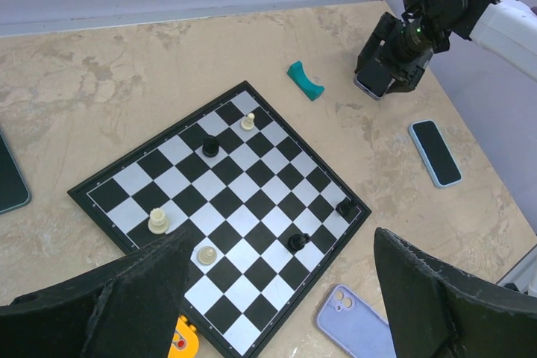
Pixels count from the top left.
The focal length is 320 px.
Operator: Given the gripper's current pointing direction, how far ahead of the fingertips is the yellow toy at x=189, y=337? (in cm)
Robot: Around 3.3 centimeters to go.
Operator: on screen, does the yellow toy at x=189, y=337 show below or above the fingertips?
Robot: In the camera image, the yellow toy at x=189, y=337 is below the fingertips.
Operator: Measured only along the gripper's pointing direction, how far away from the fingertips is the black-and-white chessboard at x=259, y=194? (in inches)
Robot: The black-and-white chessboard at x=259, y=194: 9.0 inches.
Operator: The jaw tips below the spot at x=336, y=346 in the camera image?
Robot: No.
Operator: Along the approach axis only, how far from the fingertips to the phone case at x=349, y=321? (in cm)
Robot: 8.6 centimeters from the fingertips.
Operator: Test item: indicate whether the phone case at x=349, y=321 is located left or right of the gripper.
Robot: Confirmed: right.
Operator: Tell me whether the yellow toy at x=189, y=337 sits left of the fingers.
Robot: Yes.
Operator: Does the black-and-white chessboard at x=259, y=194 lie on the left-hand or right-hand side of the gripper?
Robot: For the black-and-white chessboard at x=259, y=194, it's left.
